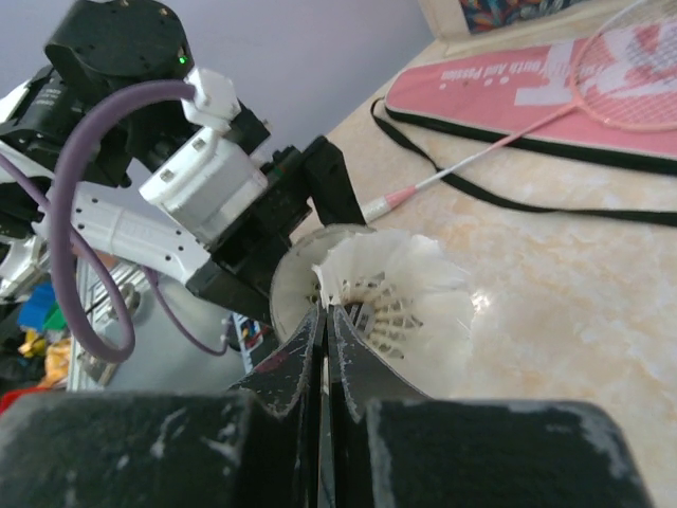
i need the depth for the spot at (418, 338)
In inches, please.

About 6.9 inches.

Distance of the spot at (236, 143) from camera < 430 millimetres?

Yes.

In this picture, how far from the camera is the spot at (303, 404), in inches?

About 2.6 inches.

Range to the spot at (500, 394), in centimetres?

About 41.9 centimetres.

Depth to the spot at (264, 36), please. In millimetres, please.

About 669 millimetres.

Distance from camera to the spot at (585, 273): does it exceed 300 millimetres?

Yes.

